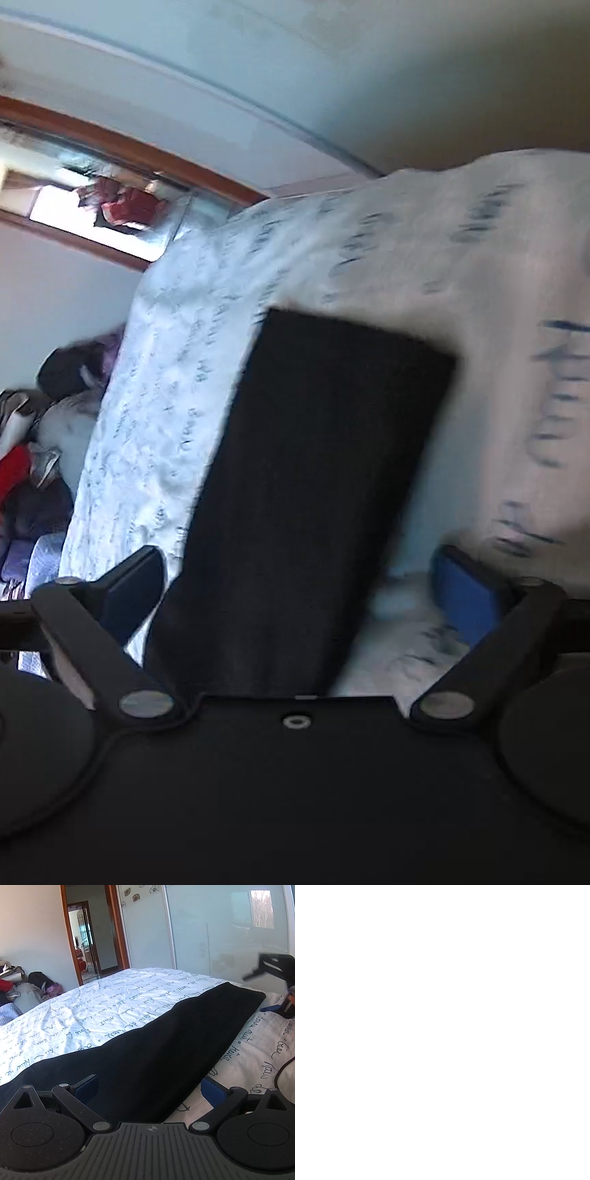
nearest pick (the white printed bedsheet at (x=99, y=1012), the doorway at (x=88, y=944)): The white printed bedsheet.
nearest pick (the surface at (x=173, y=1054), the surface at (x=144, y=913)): The surface at (x=173, y=1054).
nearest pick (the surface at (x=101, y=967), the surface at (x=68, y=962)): The surface at (x=68, y=962).
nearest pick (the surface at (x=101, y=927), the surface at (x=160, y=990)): The surface at (x=160, y=990).
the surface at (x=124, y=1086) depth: 19 centimetres.
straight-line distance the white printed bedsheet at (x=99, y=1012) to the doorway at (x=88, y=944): 428 centimetres.
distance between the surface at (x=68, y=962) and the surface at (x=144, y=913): 163 centimetres.
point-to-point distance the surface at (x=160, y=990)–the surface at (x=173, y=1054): 29 centimetres.
